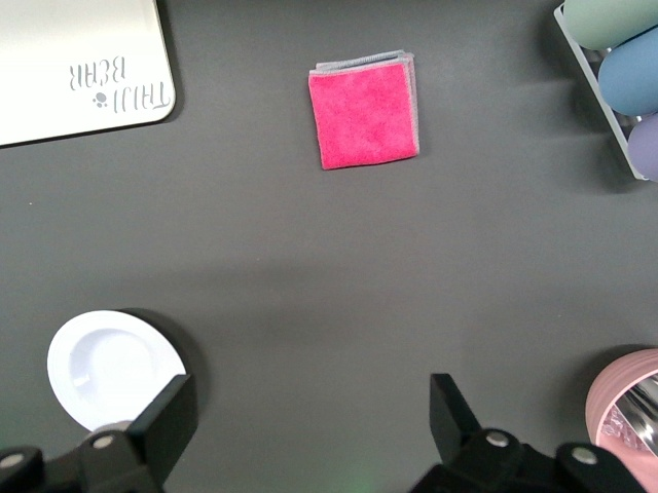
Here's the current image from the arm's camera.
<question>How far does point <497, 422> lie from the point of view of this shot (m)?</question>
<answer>0.570 m</answer>
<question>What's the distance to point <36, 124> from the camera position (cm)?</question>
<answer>53.5 cm</answer>
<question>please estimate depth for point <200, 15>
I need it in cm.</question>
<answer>48.1 cm</answer>
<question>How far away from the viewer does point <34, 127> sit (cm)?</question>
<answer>53.6 cm</answer>
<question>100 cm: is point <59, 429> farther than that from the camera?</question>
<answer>no</answer>
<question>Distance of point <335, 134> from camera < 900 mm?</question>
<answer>yes</answer>
